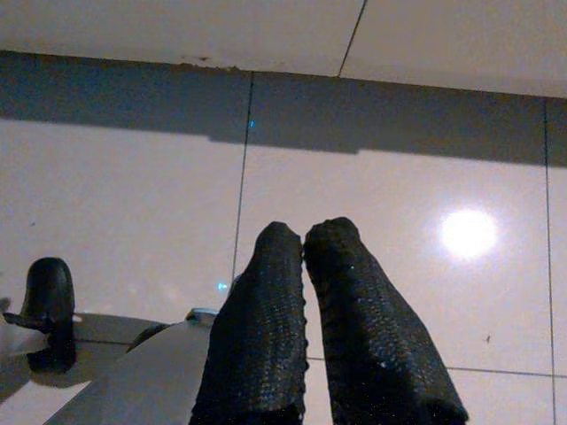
Operator: Depth of the spot at pixel <128, 147> from the viewer?
Robot: 0.649 metres
Operator: Camera-to-floor tiles located at <133, 176> range?
Robot: 0.641 metres
Operator: Hey, which is nearer the camera, the spot at pixel <283, 47> or the spot at pixel <425, 213>?
Robot: The spot at pixel <283, 47>
Operator: Report the depth value at the spot at pixel <107, 243>.
Robot: 0.621 metres
Operator: Find the depth of the spot at pixel <204, 49>.
Robot: 0.578 metres
Operator: Tell me the distance from the viewpoint to the spot at pixel <276, 205>.
Robot: 0.633 metres
Operator: How far away from the viewer does the spot at pixel <543, 282> sit?
Robot: 0.633 metres
Operator: I'm wondering how far the floor tiles located at <133, 176> is from the spot at pixel <276, 205>.
Robot: 0.263 metres
